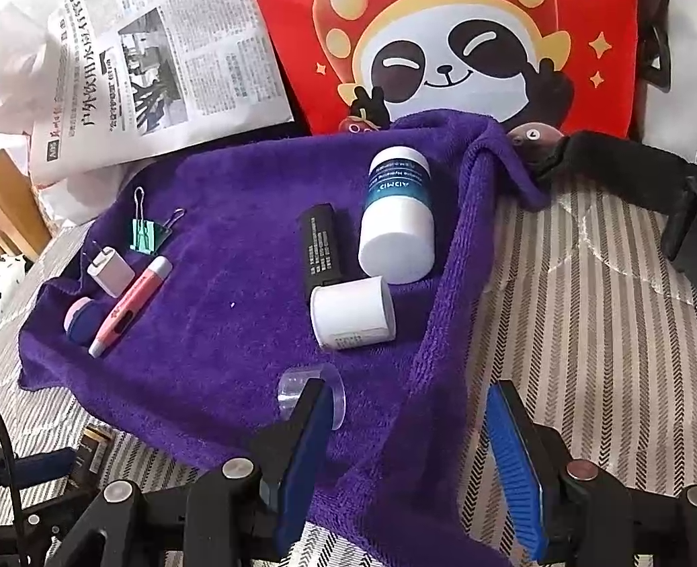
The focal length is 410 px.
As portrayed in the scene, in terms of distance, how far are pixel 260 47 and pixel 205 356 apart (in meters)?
0.204

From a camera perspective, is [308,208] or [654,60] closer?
[654,60]

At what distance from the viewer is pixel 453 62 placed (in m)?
0.204

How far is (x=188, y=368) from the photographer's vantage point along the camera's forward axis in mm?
214

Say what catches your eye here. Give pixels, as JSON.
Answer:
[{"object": "clear cap", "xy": [294, 385]}]

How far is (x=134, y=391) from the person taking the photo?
216mm

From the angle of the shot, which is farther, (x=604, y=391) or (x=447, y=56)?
(x=447, y=56)

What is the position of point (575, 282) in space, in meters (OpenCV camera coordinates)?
(0.105, -0.001, 0.172)

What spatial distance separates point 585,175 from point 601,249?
0.061 meters

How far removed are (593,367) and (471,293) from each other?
0.060 meters

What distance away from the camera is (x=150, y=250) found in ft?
1.001

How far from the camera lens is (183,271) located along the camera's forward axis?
0.275m

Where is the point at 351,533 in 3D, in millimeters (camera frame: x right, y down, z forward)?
(-1, 73, 106)

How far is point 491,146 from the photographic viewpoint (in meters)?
0.194

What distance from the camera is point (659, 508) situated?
5.5 cm

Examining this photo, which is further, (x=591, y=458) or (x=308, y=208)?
(x=308, y=208)

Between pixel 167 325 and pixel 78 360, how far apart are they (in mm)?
74

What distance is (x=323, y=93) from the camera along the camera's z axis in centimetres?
25.7
